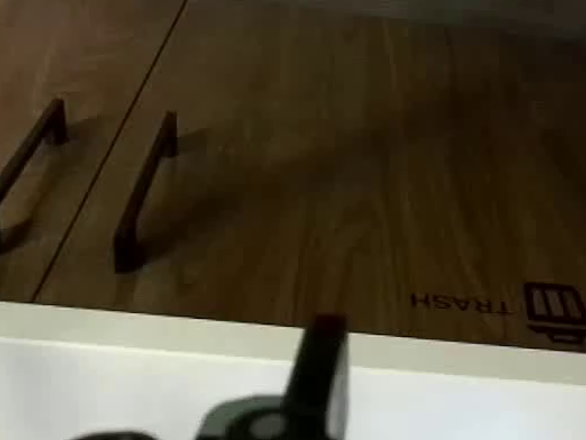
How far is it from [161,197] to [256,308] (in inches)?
6.79

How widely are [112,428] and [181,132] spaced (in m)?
0.34

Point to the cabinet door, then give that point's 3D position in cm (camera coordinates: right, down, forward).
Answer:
(454, 177), at (16.2, -4.3, 83.4)

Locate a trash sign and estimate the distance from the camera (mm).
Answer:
(560, 304), 666 mm

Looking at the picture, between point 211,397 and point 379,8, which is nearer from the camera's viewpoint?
point 211,397

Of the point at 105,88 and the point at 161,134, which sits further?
the point at 105,88

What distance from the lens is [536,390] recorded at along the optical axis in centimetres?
58.6

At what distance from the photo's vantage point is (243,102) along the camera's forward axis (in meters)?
0.94

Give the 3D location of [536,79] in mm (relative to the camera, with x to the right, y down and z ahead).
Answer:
(316, -183, 1067)

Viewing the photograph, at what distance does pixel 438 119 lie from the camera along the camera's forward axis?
37.16 inches

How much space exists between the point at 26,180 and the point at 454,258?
379mm

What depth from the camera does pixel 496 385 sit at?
58.8cm

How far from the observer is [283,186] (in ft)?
2.60

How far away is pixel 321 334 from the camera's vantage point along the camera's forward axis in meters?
0.15

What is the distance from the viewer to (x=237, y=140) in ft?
2.84

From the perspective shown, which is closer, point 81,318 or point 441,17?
point 81,318

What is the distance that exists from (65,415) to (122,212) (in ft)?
0.62

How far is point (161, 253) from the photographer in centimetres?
69.4

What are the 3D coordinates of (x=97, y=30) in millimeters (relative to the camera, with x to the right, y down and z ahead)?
(-233, -230, 1078)
